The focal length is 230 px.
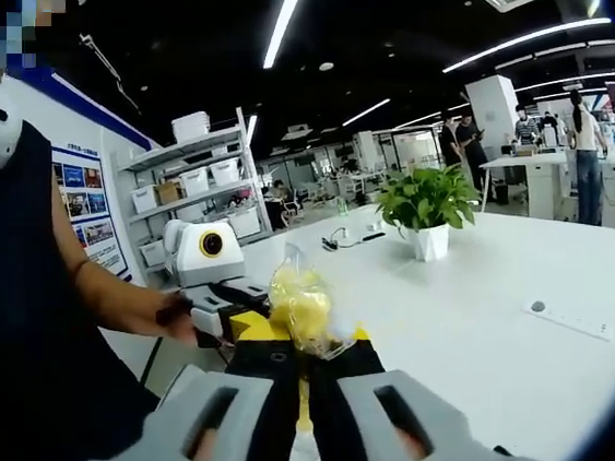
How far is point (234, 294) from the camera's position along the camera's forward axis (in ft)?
0.663

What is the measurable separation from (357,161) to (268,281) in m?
5.388

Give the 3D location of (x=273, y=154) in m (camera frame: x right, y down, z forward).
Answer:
(-0.891, -1.987, 5.782)

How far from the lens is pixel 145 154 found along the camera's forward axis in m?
1.878

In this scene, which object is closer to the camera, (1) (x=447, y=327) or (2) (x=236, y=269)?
(2) (x=236, y=269)

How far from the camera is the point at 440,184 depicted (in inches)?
24.79

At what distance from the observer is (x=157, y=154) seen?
1.922 m

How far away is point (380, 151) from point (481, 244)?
17.676 ft

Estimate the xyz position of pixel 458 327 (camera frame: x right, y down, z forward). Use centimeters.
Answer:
(33.2, 22.0, 39.9)

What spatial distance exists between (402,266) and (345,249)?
361 millimetres

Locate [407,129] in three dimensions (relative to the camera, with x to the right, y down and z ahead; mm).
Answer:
(2608, -2573, 5138)

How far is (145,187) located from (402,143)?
18.105 feet

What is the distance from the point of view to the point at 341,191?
19.809 feet

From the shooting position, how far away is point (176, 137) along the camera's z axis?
2.087m

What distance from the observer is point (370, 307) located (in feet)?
1.957

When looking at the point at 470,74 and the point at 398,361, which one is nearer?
the point at 398,361

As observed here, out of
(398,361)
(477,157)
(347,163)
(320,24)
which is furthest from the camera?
(347,163)

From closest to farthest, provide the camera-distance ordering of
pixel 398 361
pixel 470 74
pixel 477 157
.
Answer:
pixel 398 361
pixel 477 157
pixel 470 74

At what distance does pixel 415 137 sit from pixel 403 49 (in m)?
2.864

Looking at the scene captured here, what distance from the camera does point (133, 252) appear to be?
6.215ft

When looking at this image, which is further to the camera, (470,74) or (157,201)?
(470,74)

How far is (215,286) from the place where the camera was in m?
0.212

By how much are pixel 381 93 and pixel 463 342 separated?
5221 mm
